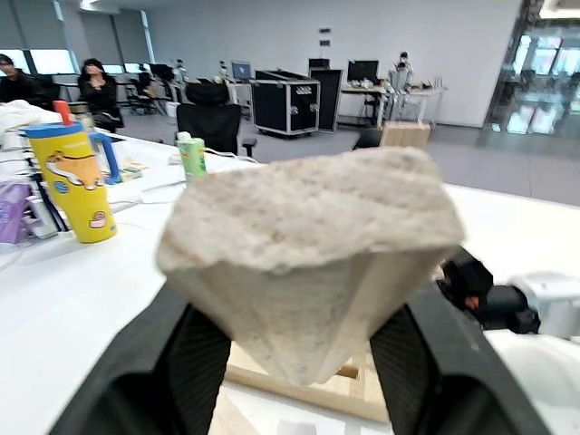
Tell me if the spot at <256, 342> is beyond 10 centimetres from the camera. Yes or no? no
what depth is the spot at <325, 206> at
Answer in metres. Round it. 0.05 metres
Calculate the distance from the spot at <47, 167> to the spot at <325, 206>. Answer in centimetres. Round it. 58 centimetres
